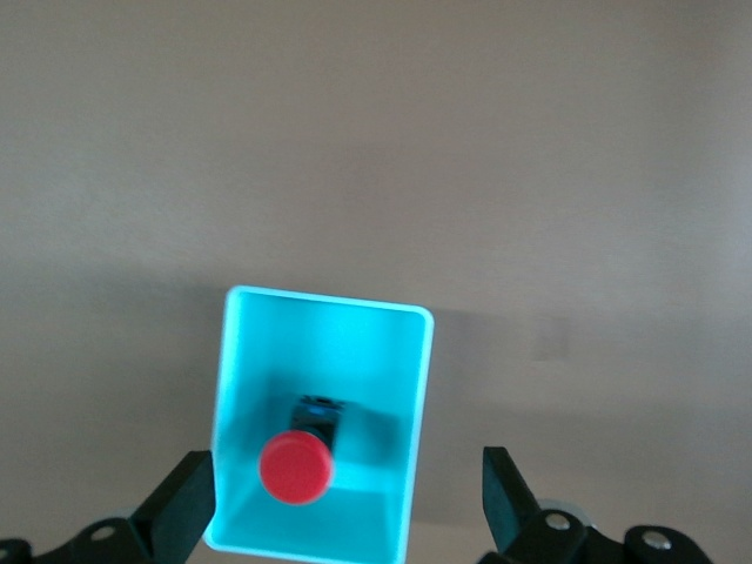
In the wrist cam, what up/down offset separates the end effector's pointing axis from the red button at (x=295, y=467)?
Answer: down by 0.04 meters
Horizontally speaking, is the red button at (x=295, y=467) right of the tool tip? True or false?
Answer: false
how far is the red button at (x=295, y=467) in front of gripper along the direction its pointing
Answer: roughly 0.06 meters
